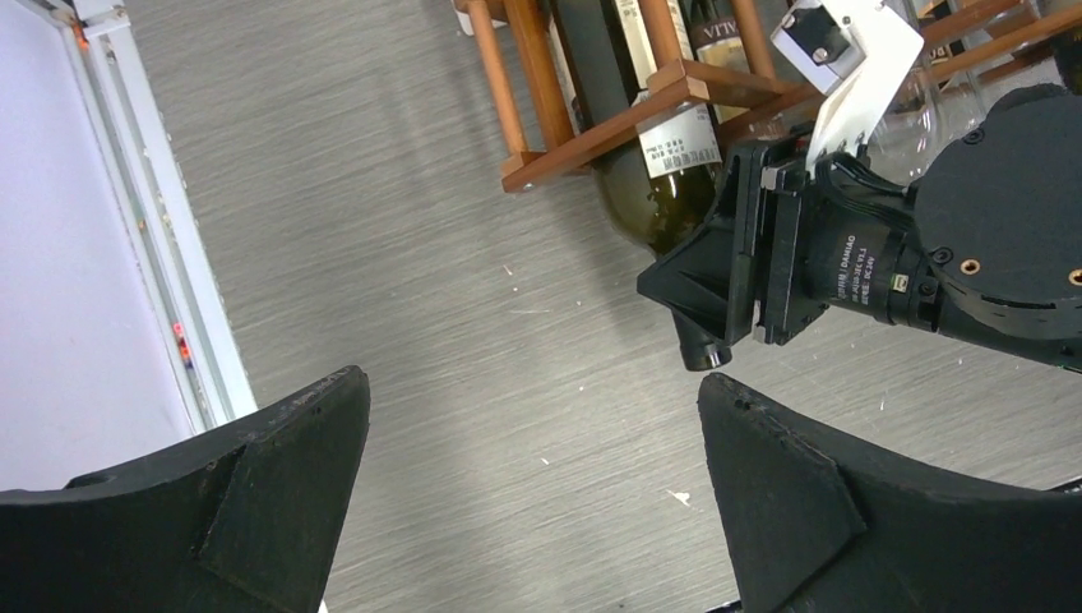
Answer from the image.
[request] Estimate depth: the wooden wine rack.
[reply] approximately 246 millimetres
